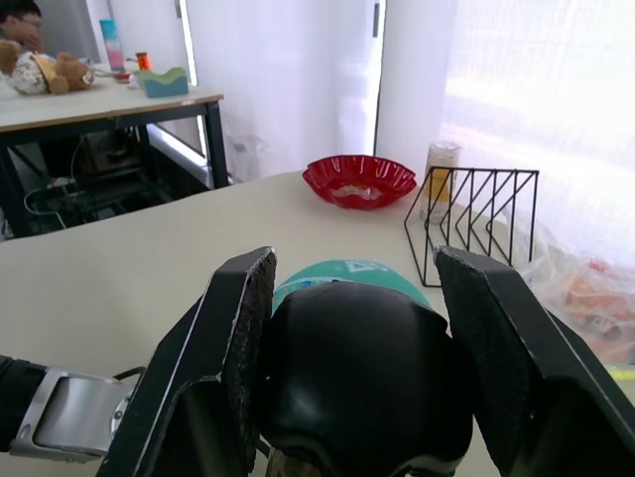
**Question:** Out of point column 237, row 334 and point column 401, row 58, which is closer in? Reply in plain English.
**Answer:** Between point column 237, row 334 and point column 401, row 58, the one closer to the camera is point column 237, row 334.

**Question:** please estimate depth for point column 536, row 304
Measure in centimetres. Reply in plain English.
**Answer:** The range from the camera to point column 536, row 304 is 6.6cm.

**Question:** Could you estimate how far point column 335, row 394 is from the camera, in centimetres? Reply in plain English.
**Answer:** Measured from the camera, point column 335, row 394 is 6.6cm away.

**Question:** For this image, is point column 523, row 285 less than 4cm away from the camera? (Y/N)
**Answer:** N

